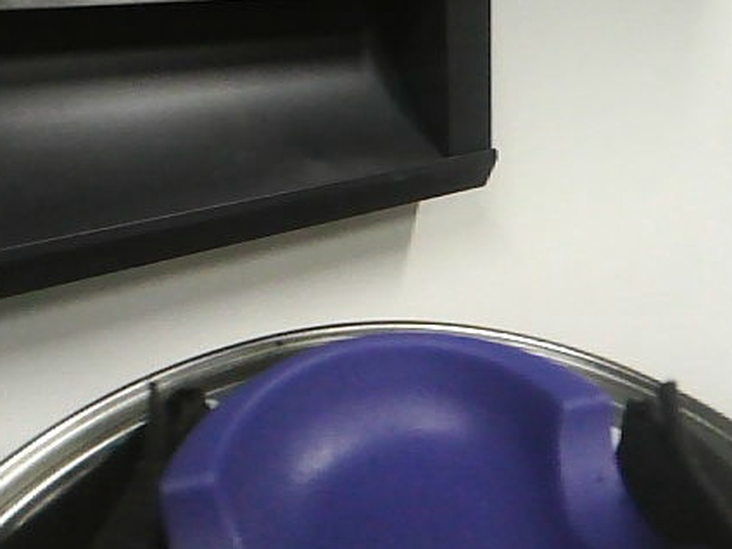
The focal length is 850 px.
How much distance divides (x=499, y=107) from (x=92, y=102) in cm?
28.1

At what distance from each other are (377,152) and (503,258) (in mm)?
176

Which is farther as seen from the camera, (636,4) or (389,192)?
(636,4)

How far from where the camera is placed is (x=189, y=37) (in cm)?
42.9

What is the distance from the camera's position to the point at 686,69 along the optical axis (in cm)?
67.2

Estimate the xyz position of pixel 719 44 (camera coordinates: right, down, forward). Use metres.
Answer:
(0.296, -0.193, 0.688)

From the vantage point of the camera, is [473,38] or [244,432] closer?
[244,432]

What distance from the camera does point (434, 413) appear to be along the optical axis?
0.374 feet

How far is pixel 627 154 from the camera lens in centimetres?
65.6

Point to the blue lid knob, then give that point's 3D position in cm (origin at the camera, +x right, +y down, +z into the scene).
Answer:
(422, 508), at (0.7, 2.8, 10.7)

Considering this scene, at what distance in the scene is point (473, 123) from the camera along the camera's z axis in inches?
18.86

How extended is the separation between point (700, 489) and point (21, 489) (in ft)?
0.397

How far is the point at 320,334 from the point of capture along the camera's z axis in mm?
212

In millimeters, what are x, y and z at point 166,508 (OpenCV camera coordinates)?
(-21, 24, 94)

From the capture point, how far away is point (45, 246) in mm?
369

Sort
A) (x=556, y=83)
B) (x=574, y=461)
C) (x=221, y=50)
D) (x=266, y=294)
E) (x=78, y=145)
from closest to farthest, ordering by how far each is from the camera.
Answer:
(x=574, y=461) < (x=78, y=145) < (x=221, y=50) < (x=266, y=294) < (x=556, y=83)

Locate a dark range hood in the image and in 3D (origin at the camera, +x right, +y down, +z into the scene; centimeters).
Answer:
(130, 92), at (-11.2, -8.7, 40.9)

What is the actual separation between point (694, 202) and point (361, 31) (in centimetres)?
37.8

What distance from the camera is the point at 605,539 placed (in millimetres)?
98
